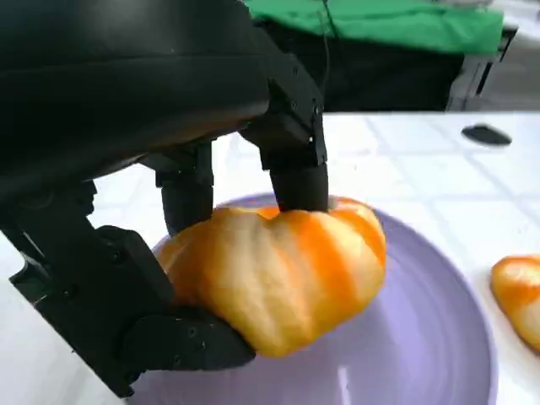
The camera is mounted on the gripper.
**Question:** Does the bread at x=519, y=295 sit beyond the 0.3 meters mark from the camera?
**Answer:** No.

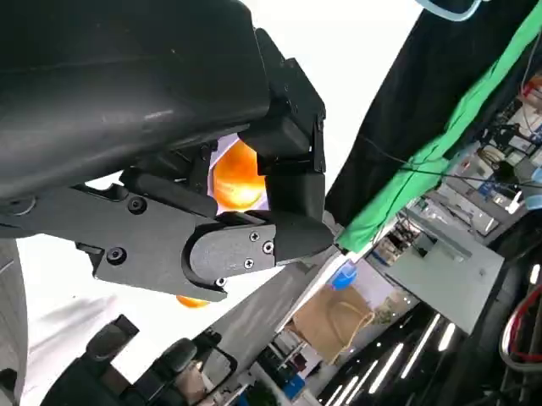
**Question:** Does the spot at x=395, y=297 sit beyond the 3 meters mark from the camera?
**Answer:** Yes.

